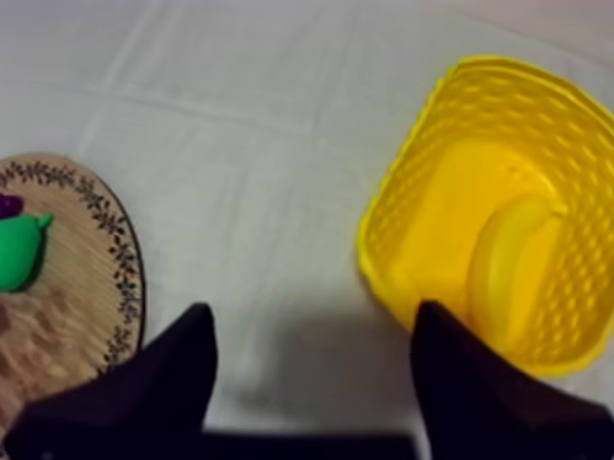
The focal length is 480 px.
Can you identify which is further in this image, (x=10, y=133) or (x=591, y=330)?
(x=10, y=133)

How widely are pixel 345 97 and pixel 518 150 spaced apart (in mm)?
161

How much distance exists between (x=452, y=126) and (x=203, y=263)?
232mm

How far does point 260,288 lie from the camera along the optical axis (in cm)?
37.3

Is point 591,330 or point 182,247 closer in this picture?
point 591,330

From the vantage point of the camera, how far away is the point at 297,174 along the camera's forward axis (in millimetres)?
400

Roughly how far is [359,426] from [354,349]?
0.059m

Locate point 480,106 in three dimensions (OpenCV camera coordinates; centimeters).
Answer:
(13.6, -9.8, 35.2)

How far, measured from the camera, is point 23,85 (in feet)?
1.496

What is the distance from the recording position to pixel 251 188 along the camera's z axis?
1.310 feet

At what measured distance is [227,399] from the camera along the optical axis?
0.348 metres

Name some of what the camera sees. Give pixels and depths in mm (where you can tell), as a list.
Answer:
- yellow mesh basket [448,134]
- pale yellow toy banana [510,268]: 348 mm

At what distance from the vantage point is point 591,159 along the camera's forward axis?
32.6cm

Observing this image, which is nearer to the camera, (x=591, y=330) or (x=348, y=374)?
(x=591, y=330)

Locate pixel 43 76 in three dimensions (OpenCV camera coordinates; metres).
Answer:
(-0.295, -0.170, 0.456)

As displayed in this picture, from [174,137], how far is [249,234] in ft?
0.392

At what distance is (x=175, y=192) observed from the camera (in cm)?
40.3

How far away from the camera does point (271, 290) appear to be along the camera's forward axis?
1.222 ft
